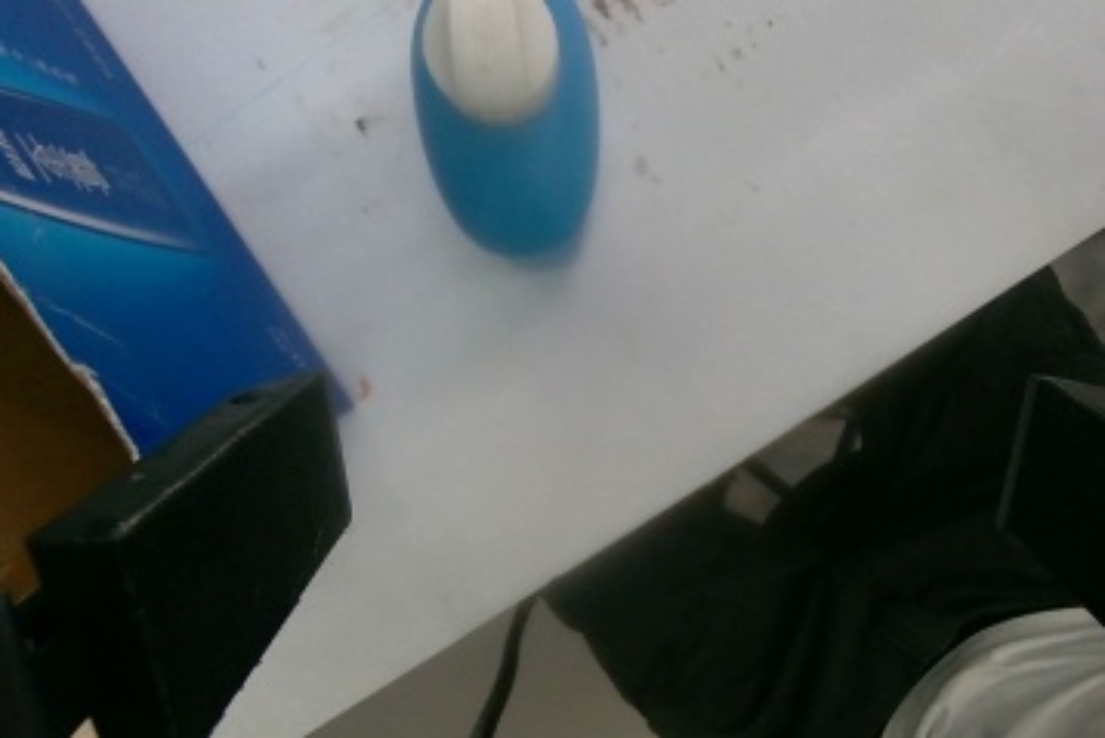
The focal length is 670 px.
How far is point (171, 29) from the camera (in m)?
0.332
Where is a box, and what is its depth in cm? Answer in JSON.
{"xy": [121, 316], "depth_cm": 22.3}
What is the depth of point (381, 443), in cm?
36.3
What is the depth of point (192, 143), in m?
0.339
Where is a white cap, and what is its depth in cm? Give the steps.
Position in the image: (489, 38)
Edge pixels: (427, 61), (557, 61)
Size in pixels = 557 - 427 = 130 px
Physical size ≈ 3.1 cm
Depth = focal length × physical size / size in pixels = 670 × 3.1 / 130 = 16.0 cm
